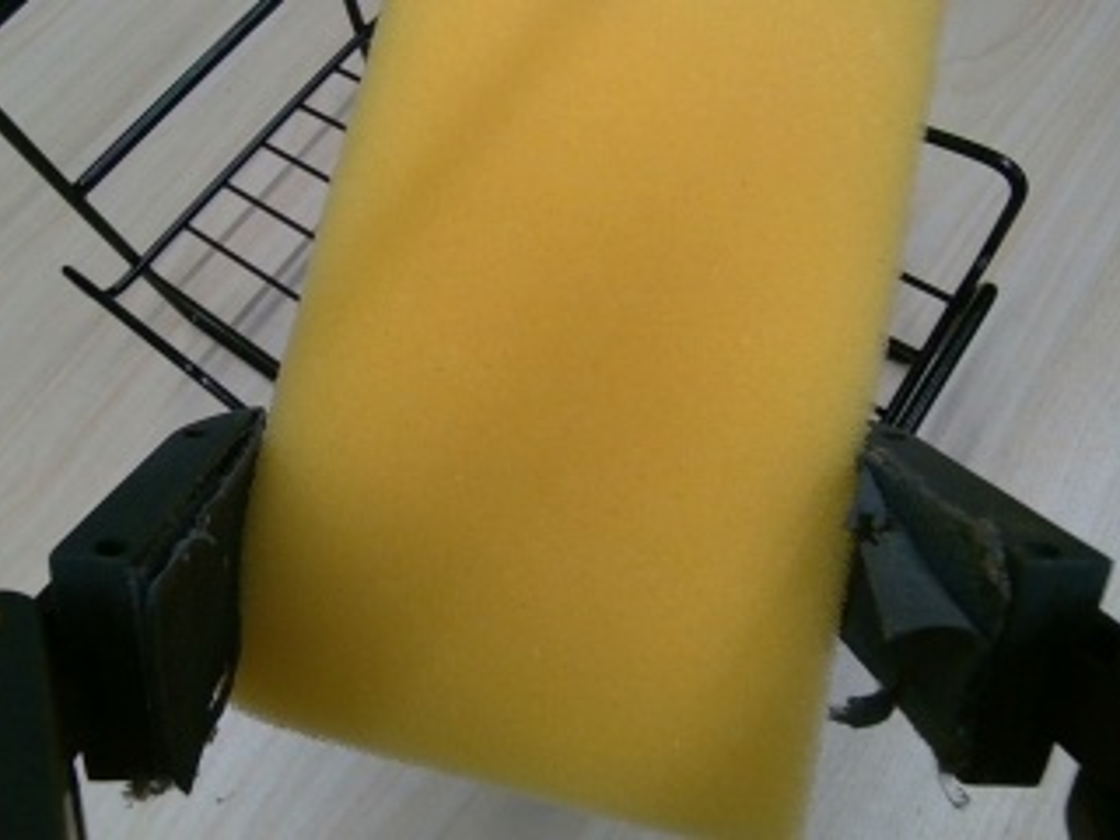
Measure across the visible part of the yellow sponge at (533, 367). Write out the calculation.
True size ≈ 6.5 cm
Edges: (299, 327), (862, 425)
Apparent size = sqrt((862 - 299)^2 + (425 - 327)^2) = 571 px
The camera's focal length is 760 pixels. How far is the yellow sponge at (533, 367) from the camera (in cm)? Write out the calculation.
Distance = focal length * true size / apparent size = 760 * 6.5 / 571 = 8.7 cm
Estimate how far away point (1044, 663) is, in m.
0.066
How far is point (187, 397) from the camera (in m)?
0.244
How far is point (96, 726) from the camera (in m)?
0.068
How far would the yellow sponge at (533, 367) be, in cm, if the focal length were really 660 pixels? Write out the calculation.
Distance = focal length * true size / apparent size = 660 * 6.5 / 571 = 7.5 cm
